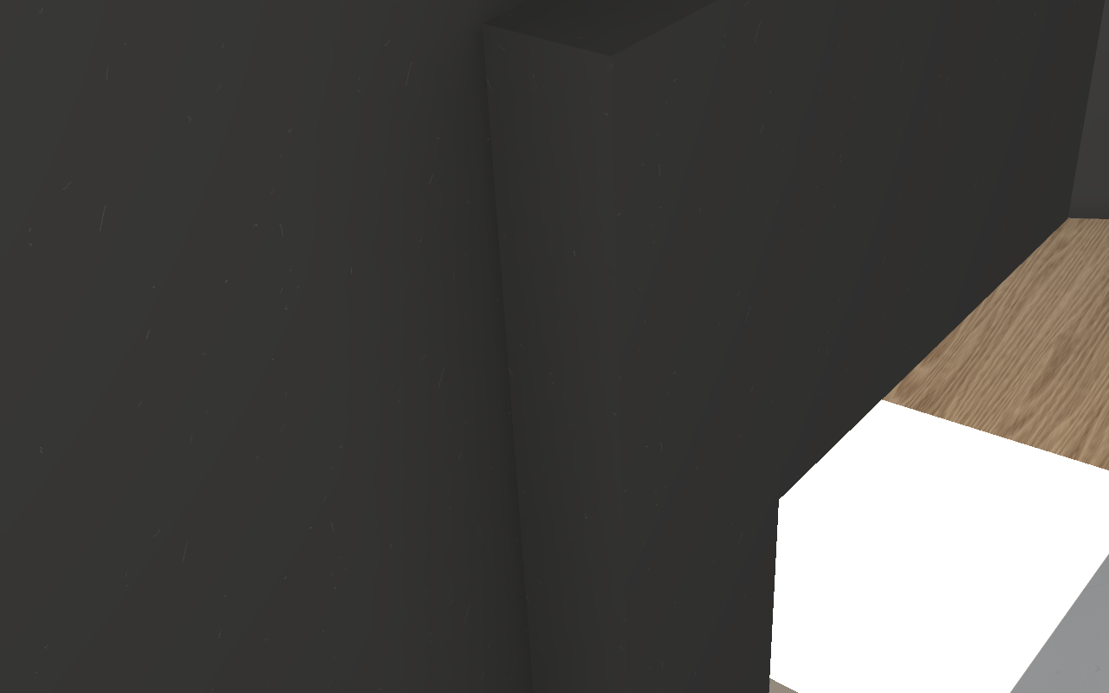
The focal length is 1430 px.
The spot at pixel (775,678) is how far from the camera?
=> 479 millimetres
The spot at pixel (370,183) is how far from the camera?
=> 215 millimetres
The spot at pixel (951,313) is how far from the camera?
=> 433 millimetres
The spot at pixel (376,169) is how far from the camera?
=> 215 millimetres
